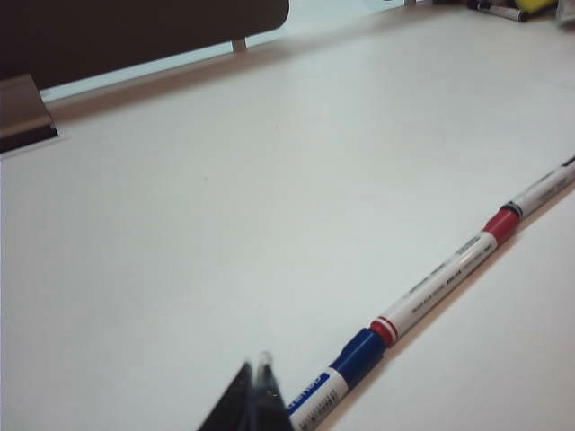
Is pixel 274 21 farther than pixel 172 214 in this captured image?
Yes

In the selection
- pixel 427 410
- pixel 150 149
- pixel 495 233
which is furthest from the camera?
pixel 150 149

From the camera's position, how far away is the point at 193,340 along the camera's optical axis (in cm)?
24.6

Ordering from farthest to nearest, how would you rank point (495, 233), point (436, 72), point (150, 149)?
1. point (436, 72)
2. point (150, 149)
3. point (495, 233)

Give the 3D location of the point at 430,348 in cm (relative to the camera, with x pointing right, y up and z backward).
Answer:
(7.5, -7.3, -22.6)

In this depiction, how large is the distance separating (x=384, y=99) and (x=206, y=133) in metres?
0.219

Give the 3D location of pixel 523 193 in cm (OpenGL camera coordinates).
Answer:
(17.2, 1.8, -30.9)

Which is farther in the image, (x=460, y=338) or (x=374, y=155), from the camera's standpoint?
(x=374, y=155)

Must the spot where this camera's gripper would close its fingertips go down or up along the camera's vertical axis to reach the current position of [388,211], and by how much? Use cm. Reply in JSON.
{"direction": "up", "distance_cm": 4.2}

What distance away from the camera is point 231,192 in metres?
0.370

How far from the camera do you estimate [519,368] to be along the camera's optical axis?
0.212 m

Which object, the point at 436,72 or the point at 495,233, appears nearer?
the point at 495,233

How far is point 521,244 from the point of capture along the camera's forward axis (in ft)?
0.931

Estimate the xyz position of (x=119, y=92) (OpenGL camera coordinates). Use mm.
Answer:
(-258, 182, -601)

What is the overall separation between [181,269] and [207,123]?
247 millimetres

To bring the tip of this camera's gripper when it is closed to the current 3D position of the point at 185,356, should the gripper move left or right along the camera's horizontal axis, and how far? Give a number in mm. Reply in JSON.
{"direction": "left", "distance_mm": 54}

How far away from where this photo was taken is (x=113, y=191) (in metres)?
0.388

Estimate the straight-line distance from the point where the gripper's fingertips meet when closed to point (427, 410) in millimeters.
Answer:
140

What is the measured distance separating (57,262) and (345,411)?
0.797 ft

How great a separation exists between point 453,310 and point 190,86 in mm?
493

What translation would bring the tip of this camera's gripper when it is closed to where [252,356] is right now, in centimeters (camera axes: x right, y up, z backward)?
(-1.5, -4.2, -13.8)

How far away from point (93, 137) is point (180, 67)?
9.48 inches

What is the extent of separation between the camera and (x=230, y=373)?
0.226 meters

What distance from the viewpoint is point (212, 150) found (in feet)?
1.434

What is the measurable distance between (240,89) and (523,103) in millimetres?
353

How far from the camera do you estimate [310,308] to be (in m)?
0.257

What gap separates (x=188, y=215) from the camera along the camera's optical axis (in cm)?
34.8
